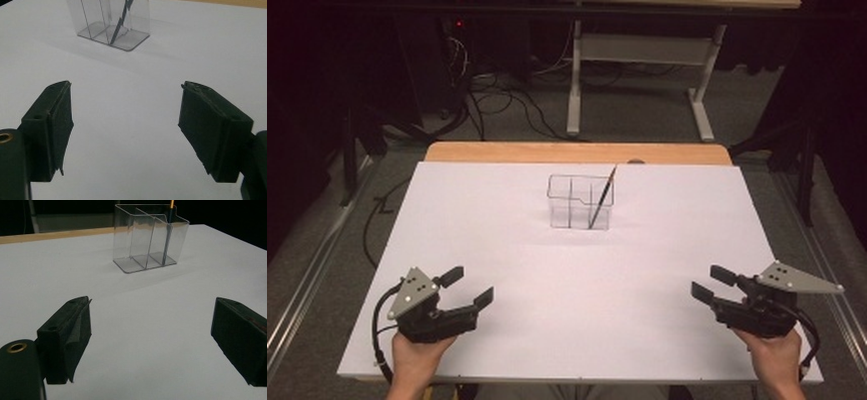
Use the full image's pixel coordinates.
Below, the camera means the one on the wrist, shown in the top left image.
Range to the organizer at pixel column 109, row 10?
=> 29.9 cm
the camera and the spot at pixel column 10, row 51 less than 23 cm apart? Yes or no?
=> no
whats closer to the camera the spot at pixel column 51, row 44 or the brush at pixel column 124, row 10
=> the brush at pixel column 124, row 10
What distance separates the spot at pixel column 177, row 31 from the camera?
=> 36.1 cm
